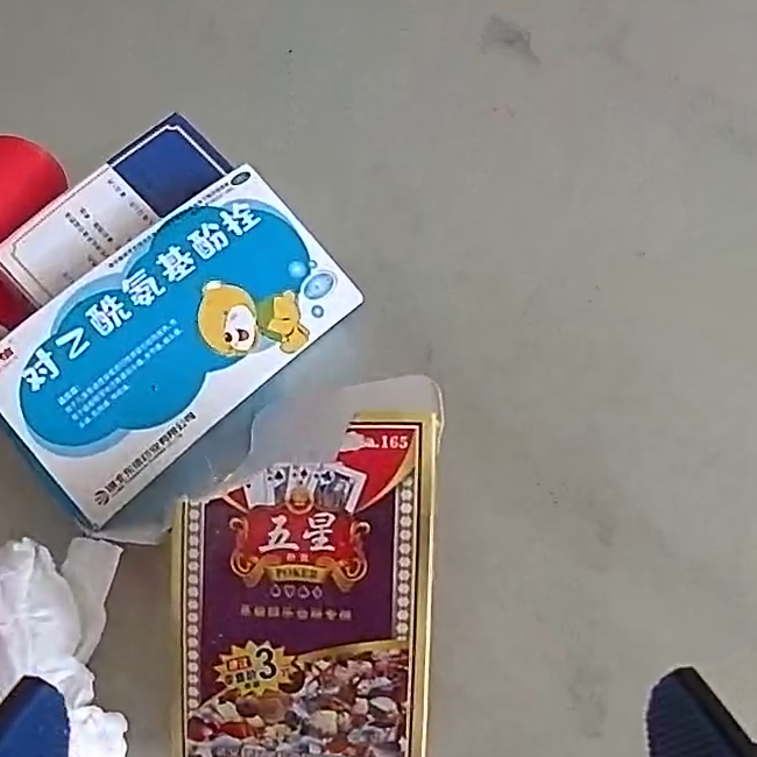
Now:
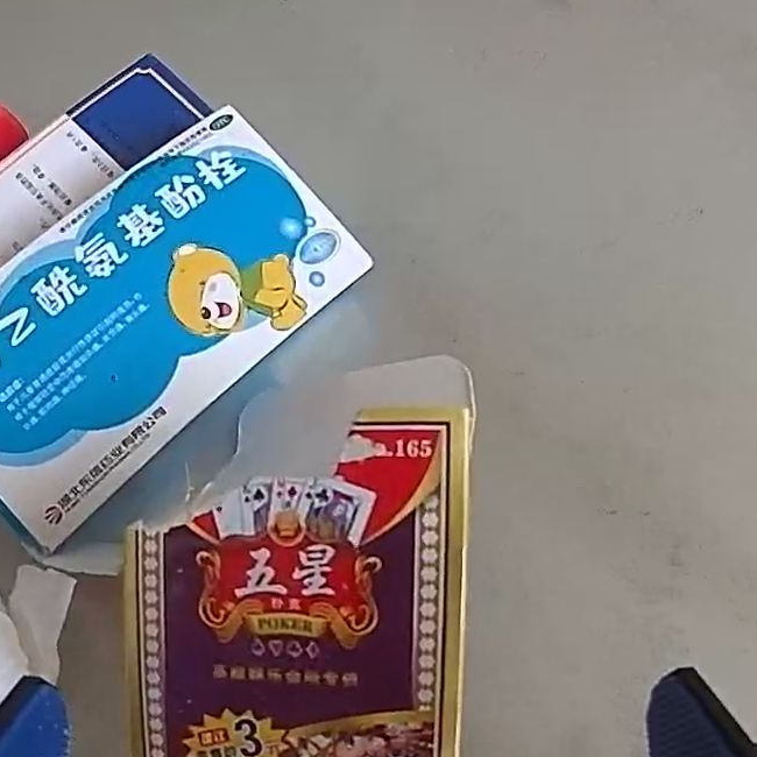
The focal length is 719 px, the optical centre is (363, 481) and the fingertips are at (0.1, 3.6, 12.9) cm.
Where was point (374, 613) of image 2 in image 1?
[364, 564]
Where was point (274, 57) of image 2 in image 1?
[269, 101]
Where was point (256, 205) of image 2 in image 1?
[269, 250]
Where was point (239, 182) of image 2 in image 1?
[255, 230]
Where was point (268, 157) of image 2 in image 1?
[279, 209]
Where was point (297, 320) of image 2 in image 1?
[301, 345]
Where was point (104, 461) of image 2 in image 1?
[144, 455]
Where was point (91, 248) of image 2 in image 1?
[135, 281]
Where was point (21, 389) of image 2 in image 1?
[77, 394]
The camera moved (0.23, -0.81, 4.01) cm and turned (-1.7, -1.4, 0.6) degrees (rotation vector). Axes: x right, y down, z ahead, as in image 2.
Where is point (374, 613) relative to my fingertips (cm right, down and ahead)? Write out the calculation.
In image 1: (364, 564)
Lens distortion: small
Corrected for the turn = (364, 564) rotated by (1.7, 1.4, -0.6) degrees = (382, 542)
Parallax in y = 542 − 613 = -71 px
Pixels from centre = 542 − 481 = 61 px
Depth = (focal length × move down − pixels from centre × move ahead) / parallax = (719 × (-0.81) − 61 × 4.01) / (-71) = (-582.39 − 244.61) / (-71) = -827 / (-71) = 11.6 cm
Right of the camera = (x − centre x) × depth / focal length = (374 − 363) × 11.6 / 719 = 0.2 cm
Down from the camera = (y − centre y) × depth / focal length = (613 − 481) × 11.6 / 719 = 2.1 cm
From the fingertips = (right, down, depth) − fingertips = (0.2, 2.1, 11.6) − (0.1, 3.6, 12.9) = (0.1, -1.5, -1.3) cm
Would the fingertips close on that exact spot? maybe
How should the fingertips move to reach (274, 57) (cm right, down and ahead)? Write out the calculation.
In image 1: (269, 101)
Lens distortion: too large to triangulate
Depth by eye ≈ 25.5 cm
Right of the camera ≈ -3.7 cm
Down from the camera ≈ -17.3 cm
From the fingertips = (right, down, depth) − fingertips = (-3.7, -17.3, 25.5) − (0.1, 3.6, 12.9) = (-3.8, -20.9, 12.6) cm
Would the fingertips close on that exact spot? no
